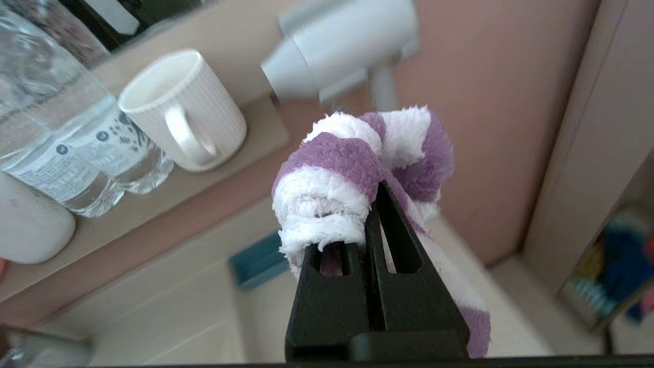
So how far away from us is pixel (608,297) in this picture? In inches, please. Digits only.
42.6

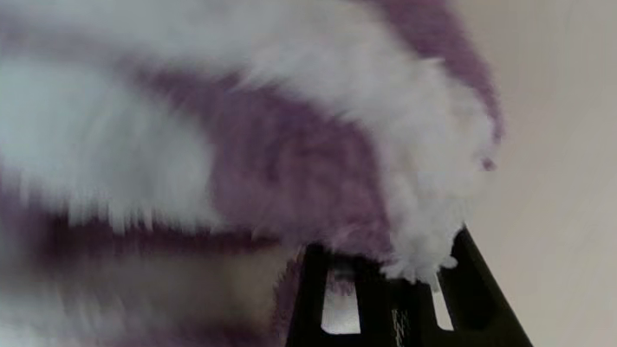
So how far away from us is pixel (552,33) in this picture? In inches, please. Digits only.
5.3

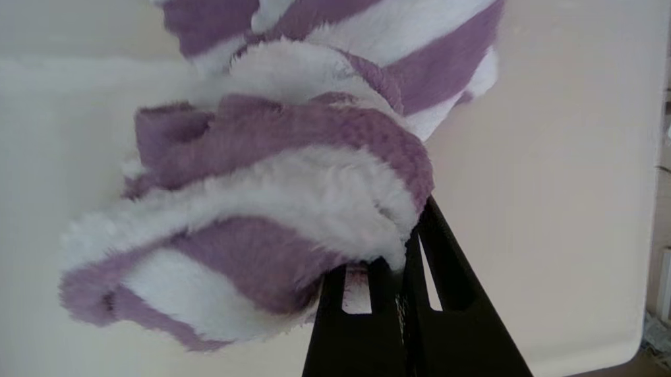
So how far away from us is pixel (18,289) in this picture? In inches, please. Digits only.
7.8

